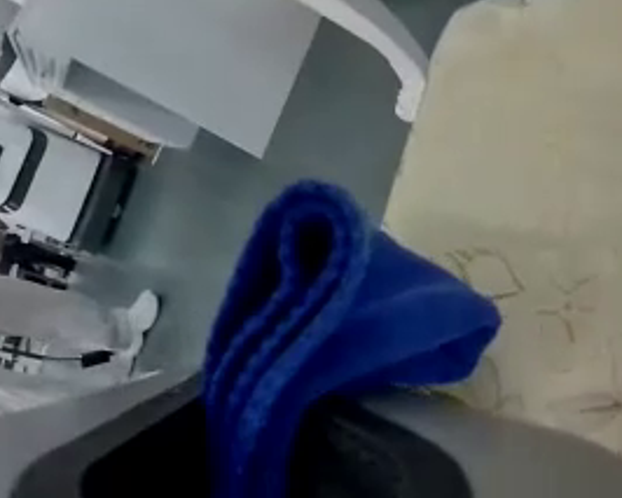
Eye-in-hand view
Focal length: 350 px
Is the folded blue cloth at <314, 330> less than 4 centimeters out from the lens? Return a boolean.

False

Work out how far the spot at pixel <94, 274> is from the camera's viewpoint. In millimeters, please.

2119 millimeters.

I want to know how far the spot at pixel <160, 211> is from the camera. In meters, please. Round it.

1.53 meters.

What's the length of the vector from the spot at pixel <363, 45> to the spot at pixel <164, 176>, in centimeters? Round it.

118 centimeters.

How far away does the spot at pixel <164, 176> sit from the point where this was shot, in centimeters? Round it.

161 centimeters.

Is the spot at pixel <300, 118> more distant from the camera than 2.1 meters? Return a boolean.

False

